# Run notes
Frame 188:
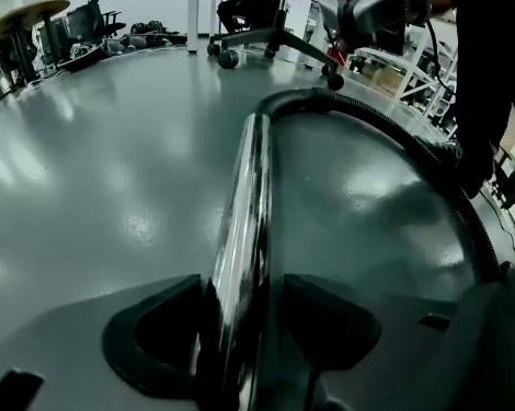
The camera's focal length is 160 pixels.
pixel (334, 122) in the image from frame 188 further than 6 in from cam yes
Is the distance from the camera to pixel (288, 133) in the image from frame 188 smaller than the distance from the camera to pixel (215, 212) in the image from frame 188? no
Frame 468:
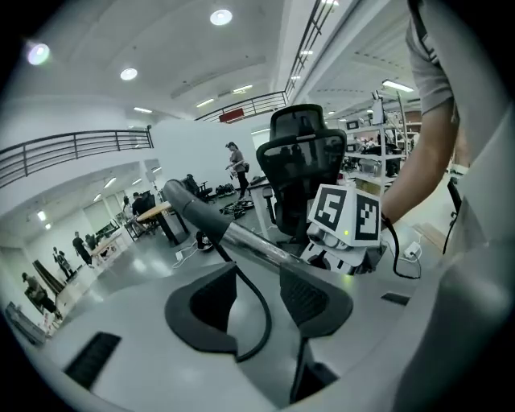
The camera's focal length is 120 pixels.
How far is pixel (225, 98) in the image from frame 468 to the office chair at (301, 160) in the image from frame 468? about 372.6 in
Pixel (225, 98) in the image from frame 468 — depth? about 260.0 in
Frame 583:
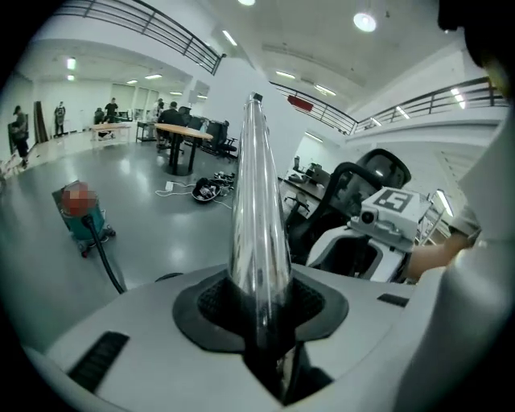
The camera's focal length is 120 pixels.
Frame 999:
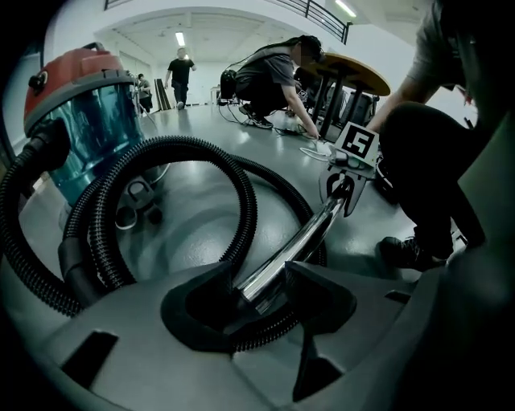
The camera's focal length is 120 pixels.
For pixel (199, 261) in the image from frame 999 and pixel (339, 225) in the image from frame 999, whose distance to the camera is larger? pixel (339, 225) in the image from frame 999
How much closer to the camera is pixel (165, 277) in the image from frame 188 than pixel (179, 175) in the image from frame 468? 165.2 in
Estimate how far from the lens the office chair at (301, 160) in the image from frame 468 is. about 24.7 in
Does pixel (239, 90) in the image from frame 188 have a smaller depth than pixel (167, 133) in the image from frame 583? yes
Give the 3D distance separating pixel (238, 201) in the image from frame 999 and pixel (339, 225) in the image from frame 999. about 12.4 in
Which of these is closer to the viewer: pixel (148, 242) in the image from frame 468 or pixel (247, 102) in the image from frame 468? pixel (148, 242) in the image from frame 468
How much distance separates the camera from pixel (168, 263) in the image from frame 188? about 4.4 in
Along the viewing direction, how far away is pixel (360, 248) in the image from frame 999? about 10.9 in
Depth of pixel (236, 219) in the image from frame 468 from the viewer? about 94.9 in
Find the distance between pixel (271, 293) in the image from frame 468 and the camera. about 35.2 in
